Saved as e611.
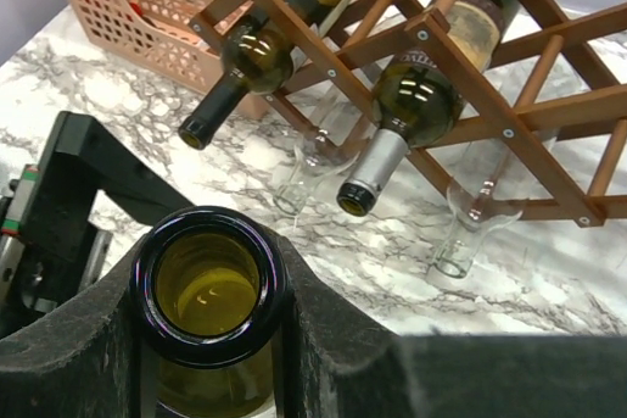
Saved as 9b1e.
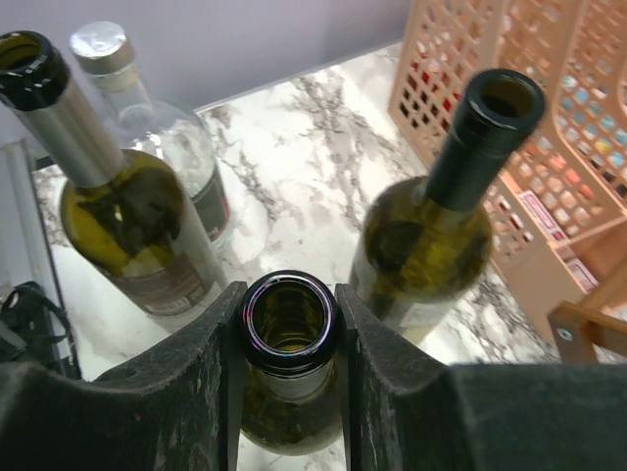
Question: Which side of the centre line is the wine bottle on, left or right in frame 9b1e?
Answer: Right.

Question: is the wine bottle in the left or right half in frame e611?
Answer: Left.

